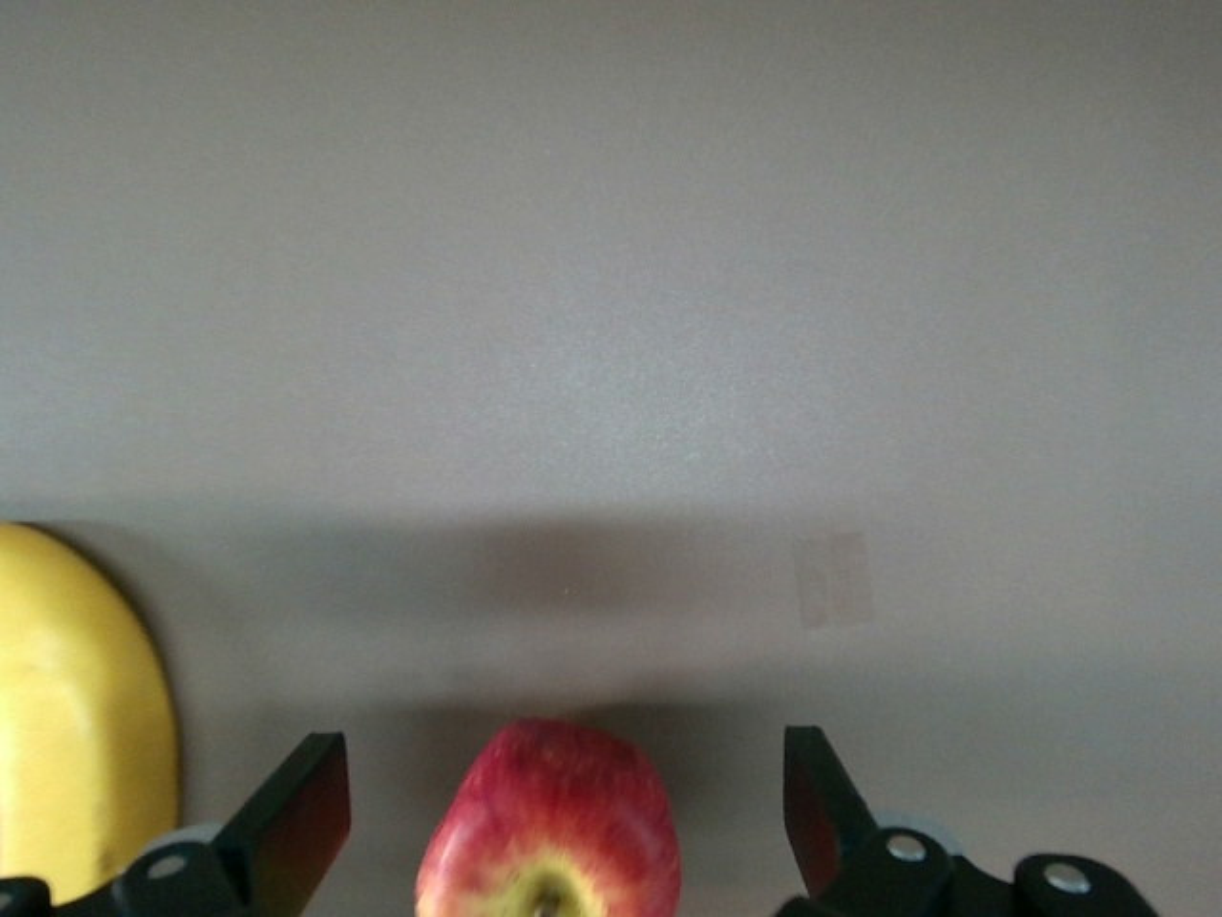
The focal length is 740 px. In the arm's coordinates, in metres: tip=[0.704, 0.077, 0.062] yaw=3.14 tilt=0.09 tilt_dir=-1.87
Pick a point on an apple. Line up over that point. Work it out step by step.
Apple: at (548, 841)
Going straight down, the gripper lands at: (579, 662)
Offset right in the picture: about -0.006 m
Offset up in the picture: about -0.026 m
Picture right, in the arm's axes = (cos(yaw), sin(yaw)) = (cos(3.14), sin(3.14)) = (-1.000, 0.002)
Picture up, in the arm's axes = (-sin(yaw), cos(yaw)) = (-0.002, -1.000)
Move = offset right * picture right + offset up * picture up = -0.006 * (-1.000, 0.002) + (-0.026) * (-0.002, -1.000) = (0.006, 0.026) m
Target = tip + move = (0.704, 0.077) + (0.006, 0.026) = (0.710, 0.103) m
Distance to move = sqrt(0.006^2 + 0.026^2) = 0.027 m
Lined up to begin with (within 0.02 m)? 0.027 >= 0.02, so no
